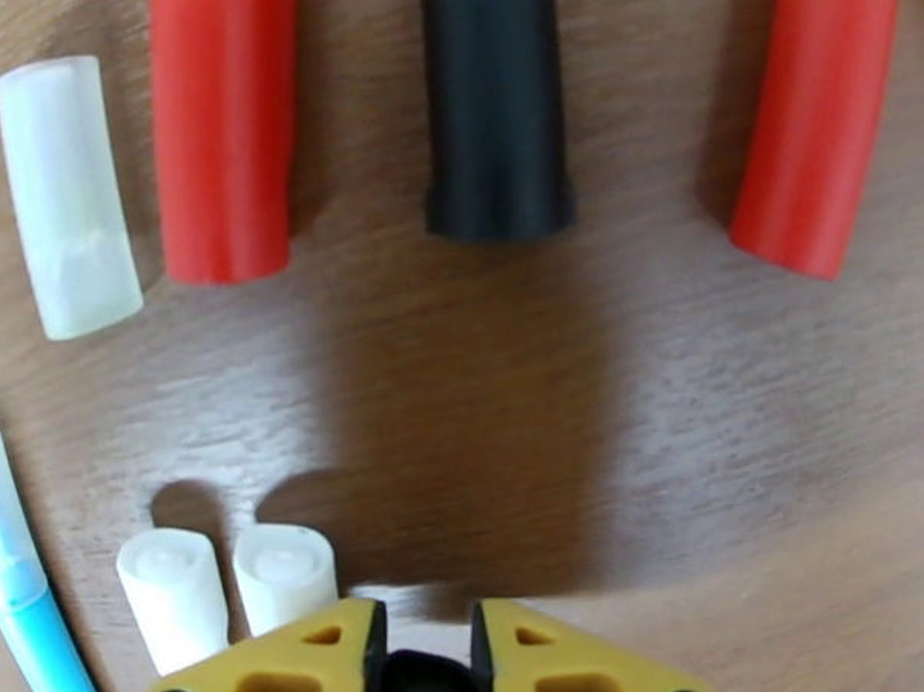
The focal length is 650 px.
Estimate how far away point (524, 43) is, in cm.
6.5
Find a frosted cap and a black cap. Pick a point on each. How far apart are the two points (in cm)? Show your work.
Frosted cap: pixel (168, 568), depth ≈ 9.0 cm
Black cap: pixel (501, 186), depth ≈ 6.9 cm
Gap in the image plane ≈ 7.5 cm
Depth gap = 9.0 - 6.9 = 2.1 cm
Straight-line distance = √(gap in the image plane² + depth gap²) = √(7.5² + 2.1²) = 7.8 cm
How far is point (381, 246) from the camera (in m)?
0.084
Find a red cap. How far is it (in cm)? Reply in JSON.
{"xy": [834, 26], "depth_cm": 6.0}
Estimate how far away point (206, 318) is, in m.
0.089
